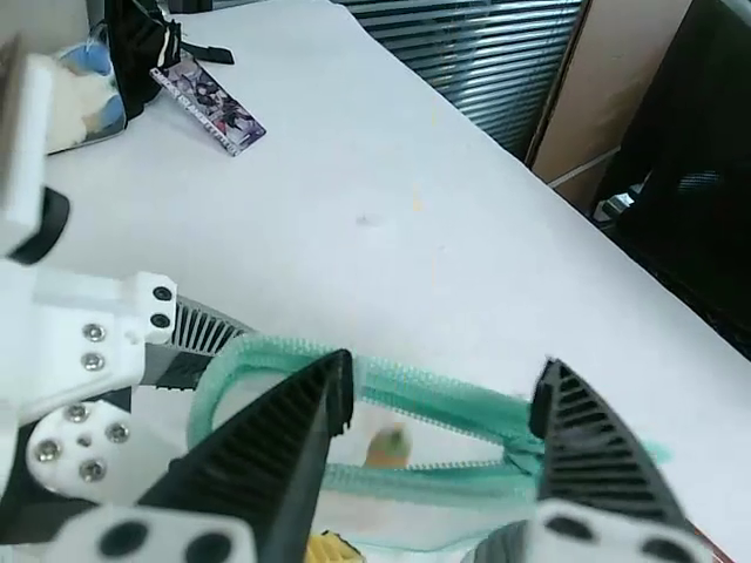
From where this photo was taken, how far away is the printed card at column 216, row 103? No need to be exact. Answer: ~48cm.
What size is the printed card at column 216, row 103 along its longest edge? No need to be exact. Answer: ~10cm.
